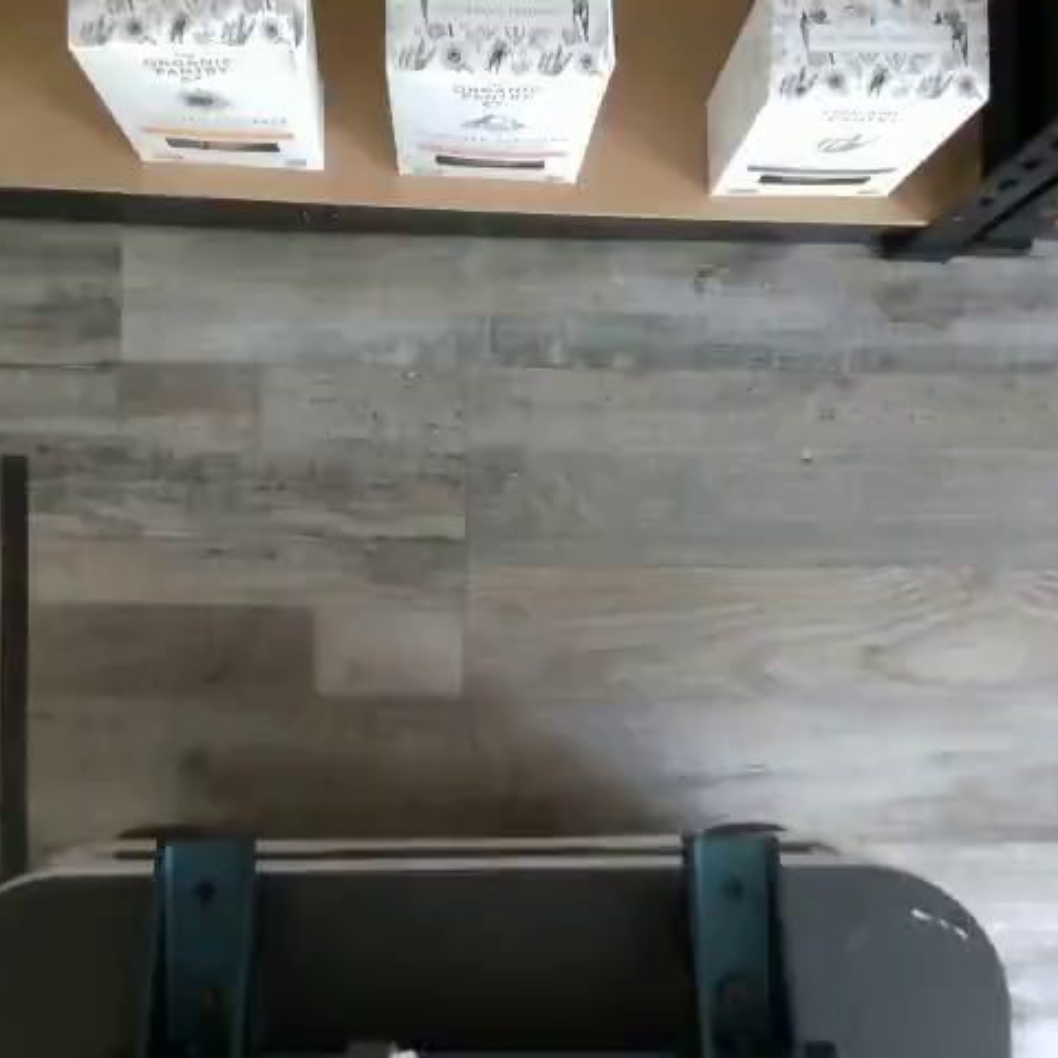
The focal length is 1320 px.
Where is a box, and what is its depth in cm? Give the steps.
Location: (499, 82)
Endpoints: (391, 91), (605, 91)
Span in pixels = 605 - 391 = 214 px
True span ≈ 11.8 cm
Depth = focal length · true span / span in pixels = 1320 · 11.8 / 214 = 72.8 cm
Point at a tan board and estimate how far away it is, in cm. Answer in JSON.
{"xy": [29, 126], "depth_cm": 88.3}
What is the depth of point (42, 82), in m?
0.885
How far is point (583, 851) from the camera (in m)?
0.636
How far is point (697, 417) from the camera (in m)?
0.964
